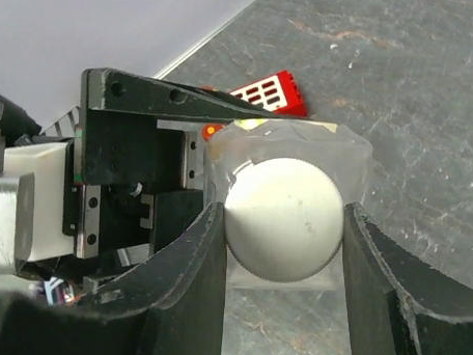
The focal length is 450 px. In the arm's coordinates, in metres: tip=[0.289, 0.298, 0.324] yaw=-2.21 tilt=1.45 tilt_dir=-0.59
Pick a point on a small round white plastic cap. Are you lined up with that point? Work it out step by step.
Small round white plastic cap: pixel (283, 205)
Spot straight below the gripper: (287, 210)
Gap right in the image ≈ 0.005 m
Gap up in the image ≈ -0.005 m
Image right, in the arm's axes = (cos(yaw), sin(yaw)) = (cos(-2.21), sin(-2.21)) = (-0.597, -0.803)
Image up, in the arm's axes = (-sin(yaw), cos(yaw)) = (0.803, -0.597)
Move = gap right * image right + gap up * image up = 0.005 * (-0.597, -0.803) + (-0.005) * (0.803, -0.597) = (-0.007, -0.001) m
New position = tip + move = (0.289, 0.298) + (-0.007, -0.001) = (0.282, 0.297) m
Distance to move = sqrt((-0.007)^2 + (-0.001)^2) = 0.007 m
Lined up (within 0.02 m)? 0.007 < 0.02, so yes
